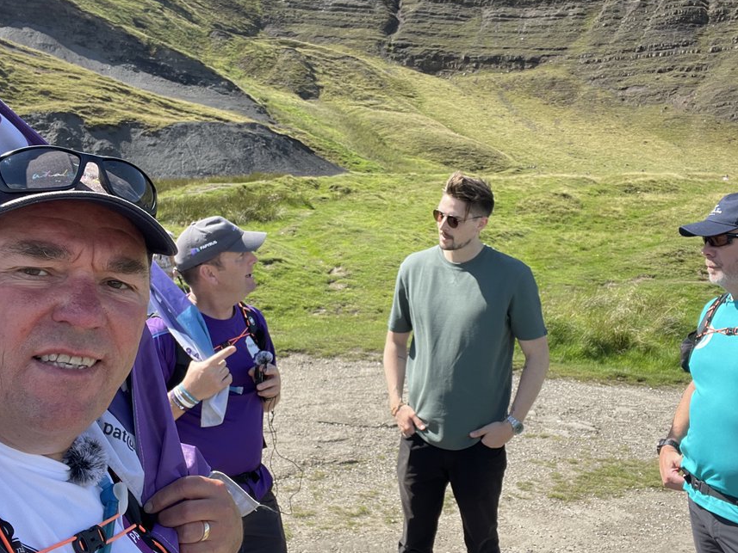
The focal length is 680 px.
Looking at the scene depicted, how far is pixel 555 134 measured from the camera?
72595 mm

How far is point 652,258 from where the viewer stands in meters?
15.1

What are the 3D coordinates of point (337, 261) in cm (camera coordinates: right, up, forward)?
(-69, 36, 1538)

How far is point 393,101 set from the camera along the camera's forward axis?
3085 inches

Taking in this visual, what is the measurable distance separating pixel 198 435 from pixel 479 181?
75.7 inches

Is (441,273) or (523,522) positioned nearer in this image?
(441,273)

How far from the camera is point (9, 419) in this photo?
1255 millimetres

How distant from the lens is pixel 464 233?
371 centimetres

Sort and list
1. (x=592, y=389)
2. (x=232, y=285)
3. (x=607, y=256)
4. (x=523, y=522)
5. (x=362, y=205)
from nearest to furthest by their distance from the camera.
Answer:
(x=232, y=285) → (x=523, y=522) → (x=592, y=389) → (x=607, y=256) → (x=362, y=205)

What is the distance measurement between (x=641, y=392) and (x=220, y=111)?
5171cm

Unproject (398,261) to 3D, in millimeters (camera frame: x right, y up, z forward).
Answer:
(671, 337, 15319)

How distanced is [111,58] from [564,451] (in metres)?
74.4

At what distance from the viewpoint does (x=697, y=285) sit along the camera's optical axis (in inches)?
500

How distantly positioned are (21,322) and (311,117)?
67.8 metres

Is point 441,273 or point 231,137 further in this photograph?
point 231,137

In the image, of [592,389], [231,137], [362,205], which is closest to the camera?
[592,389]

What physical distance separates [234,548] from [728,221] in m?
2.47

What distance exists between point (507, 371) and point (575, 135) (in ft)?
244

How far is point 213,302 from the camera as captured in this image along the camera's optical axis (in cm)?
329

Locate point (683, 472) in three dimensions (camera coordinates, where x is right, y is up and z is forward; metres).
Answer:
(1.49, -0.93, 3.17)

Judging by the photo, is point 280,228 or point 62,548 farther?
point 280,228

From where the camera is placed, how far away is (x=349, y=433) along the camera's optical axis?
6.97 meters

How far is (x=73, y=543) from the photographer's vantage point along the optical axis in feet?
4.05
